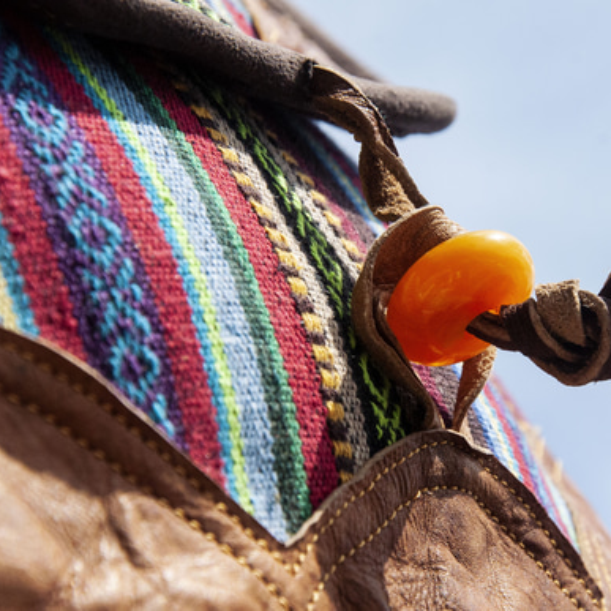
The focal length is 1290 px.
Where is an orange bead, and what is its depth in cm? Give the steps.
Location: (457, 294)
Edges: (401, 344), (518, 242)
Size in the image = √((518 - 401)² + (344 - 242)²) = 155 px
Physical size ≈ 2.3 cm
Depth = focal length × physical size / size in the image = 1290 × 2.3 / 155 = 19.1 cm
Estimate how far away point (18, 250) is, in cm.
16.4
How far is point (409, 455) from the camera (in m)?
0.191
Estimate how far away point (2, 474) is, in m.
0.154
